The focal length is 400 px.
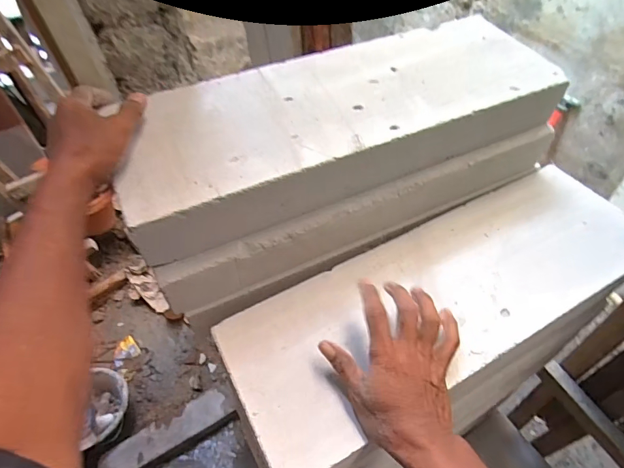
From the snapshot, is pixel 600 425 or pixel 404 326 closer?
pixel 404 326

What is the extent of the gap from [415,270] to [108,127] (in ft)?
1.265

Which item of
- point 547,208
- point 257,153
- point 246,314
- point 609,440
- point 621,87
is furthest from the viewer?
point 621,87

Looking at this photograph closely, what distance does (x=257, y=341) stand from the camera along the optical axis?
0.455 m

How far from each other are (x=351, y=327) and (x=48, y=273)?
305 millimetres

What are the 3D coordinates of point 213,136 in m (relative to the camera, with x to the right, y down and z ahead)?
(-0.108, -0.107, 0.443)

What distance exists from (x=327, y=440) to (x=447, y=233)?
0.316 m

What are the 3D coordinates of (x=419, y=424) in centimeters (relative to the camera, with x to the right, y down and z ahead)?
(9.7, 17.1, 36.0)

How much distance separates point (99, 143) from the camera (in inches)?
14.56

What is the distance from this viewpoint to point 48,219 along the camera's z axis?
31.6cm

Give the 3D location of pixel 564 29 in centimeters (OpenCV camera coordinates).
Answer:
(93.6, -76.0, 148.5)

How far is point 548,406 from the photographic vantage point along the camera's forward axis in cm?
99.9

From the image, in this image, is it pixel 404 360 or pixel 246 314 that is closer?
pixel 404 360

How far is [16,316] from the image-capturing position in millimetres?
255

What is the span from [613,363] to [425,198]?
53.7cm

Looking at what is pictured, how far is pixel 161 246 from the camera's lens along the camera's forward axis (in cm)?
40.0

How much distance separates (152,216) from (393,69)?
0.364 metres

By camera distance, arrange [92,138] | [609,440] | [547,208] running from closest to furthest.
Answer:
1. [92,138]
2. [547,208]
3. [609,440]

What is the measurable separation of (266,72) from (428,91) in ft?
0.686

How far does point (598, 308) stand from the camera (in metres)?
0.672

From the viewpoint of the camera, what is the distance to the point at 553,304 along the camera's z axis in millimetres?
478

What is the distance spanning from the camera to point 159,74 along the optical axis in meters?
0.519

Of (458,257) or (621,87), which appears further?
(621,87)
